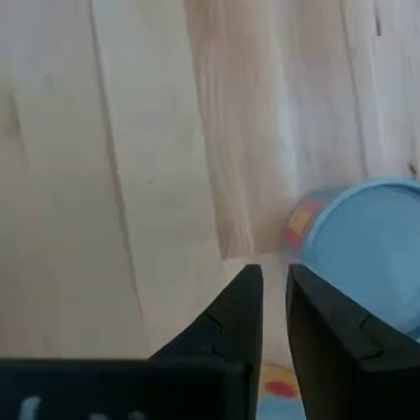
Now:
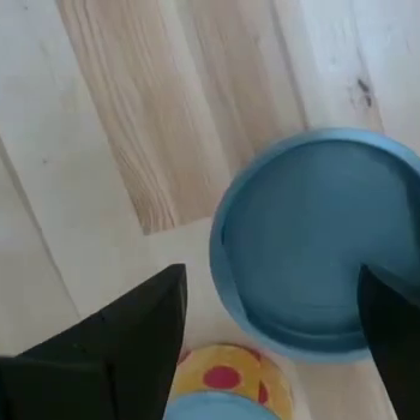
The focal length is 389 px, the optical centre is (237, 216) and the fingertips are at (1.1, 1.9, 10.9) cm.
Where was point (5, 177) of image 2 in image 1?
[109, 186]
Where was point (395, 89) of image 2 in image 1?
out of view
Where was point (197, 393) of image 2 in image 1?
[266, 400]
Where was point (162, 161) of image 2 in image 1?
[250, 198]
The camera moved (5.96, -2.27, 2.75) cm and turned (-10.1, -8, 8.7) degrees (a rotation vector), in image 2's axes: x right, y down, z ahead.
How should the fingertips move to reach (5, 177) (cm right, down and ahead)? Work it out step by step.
Same point in image 1: (109, 186)
Lens distortion: small
With the camera's turn undone = (109, 186) rotated by (10.1, 8, -8.7) degrees = (156, 134)
Shift in x = 156 - 5 = 151 px
Pixels from centre = 156 - 237 = -81 px
Depth = (focal length * move right - pixels from centre * move ahead) / shift = (389 * 5.96 - (-81) * 2.75) / 151 = (2318.44 - (-222.75)) / 151 = 2541.19 / 151 = 16.8 cm
Right of the camera = (x - centre x) * depth / focal length = (5 - 237) * 16.8 / 389 = -10.0 cm
Down from the camera = (y - centre y) * depth / focal length = (177 - 216) * 16.8 / 389 = -1.7 cm
From the fingertips = (right, down, depth) - fingertips = (-10.0, -1.7, 16.8) - (1.1, 1.9, 10.9) = (-11.1, -3.6, 5.9) cm
If I closed now, would that point be between the fingertips? no
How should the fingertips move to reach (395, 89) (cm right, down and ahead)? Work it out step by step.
Same point in image 1: out of view, so can't triangulate
Estimated depth ≈ 14.5 cm
Right of the camera = (x - centre x) * depth / focal length = (395 - 237) * 14.5 / 389 = 5.9 cm
Down from the camera = (y - centre y) * depth / focal length = (89 - 216) * 14.5 / 389 = -4.7 cm
From the fingertips = (right, down, depth) - fingertips = (5.9, -4.7, 14.5) - (1.1, 1.9, 10.9) = (4.8, -6.6, 3.6) cm
If I closed now, would that point be between the fingertips? no
